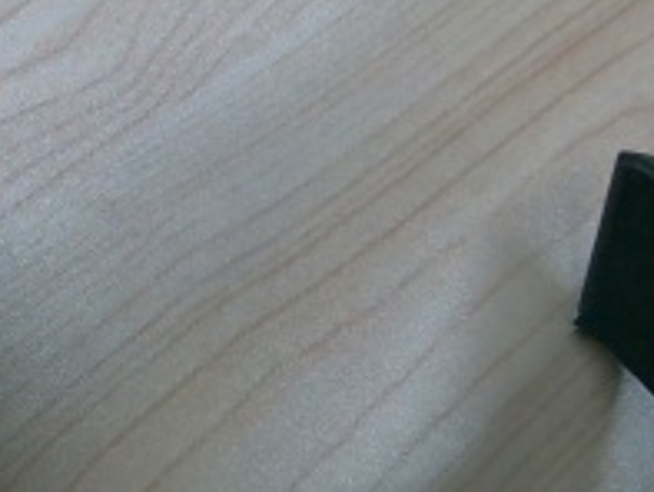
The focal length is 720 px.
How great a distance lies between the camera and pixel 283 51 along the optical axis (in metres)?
0.12

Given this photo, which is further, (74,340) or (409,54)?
(409,54)

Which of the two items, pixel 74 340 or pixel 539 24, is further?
pixel 539 24

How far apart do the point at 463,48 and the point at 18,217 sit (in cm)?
7.7

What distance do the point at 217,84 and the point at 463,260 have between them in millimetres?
46

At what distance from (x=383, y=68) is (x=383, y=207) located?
0.080 ft

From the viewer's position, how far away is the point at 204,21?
0.12 m

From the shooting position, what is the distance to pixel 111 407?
3.79 inches

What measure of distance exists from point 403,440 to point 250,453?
0.02m

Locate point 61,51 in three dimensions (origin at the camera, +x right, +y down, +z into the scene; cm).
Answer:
(-4.3, -3.2, 11.0)

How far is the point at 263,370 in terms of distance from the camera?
10.2 cm

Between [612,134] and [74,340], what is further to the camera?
[612,134]

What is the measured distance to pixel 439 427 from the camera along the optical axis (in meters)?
0.10

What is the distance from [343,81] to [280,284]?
3.6 cm

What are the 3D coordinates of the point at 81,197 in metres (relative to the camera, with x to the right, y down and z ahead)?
(-0.037, -0.007, 0.104)

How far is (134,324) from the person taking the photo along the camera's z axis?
100 millimetres

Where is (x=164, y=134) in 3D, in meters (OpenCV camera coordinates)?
(-0.025, -0.017, 0.110)

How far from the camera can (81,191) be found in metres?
0.10

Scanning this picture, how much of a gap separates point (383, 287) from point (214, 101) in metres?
0.04

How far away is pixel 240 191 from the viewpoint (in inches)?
4.30

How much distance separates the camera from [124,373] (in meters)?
0.10
